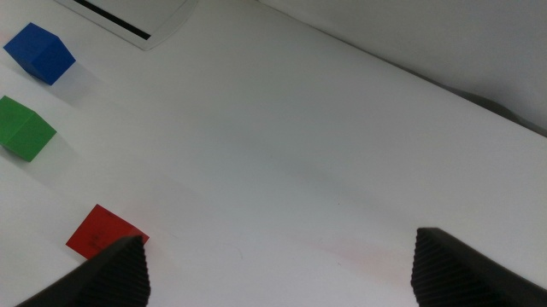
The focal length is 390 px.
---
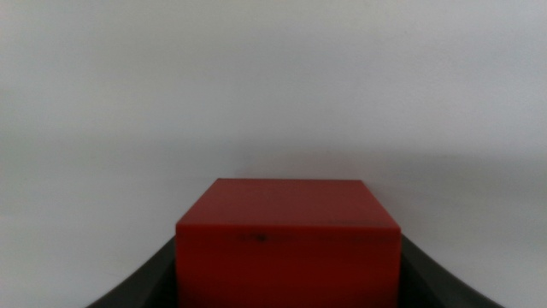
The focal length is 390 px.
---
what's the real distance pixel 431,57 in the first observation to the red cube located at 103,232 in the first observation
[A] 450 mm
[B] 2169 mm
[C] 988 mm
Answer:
[A]
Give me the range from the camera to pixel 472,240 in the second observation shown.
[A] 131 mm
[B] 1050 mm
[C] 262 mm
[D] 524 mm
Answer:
[A]
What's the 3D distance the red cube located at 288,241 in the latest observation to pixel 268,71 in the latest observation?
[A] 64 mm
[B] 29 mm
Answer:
[A]
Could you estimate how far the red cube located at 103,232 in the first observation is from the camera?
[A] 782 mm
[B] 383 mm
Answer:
[B]
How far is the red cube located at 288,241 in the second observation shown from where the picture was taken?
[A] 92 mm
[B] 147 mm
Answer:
[A]
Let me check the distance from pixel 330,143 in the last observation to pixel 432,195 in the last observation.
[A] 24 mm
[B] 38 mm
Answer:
[B]
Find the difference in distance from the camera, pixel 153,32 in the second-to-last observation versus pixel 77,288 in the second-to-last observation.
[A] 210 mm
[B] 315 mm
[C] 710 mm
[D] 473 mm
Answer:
[D]
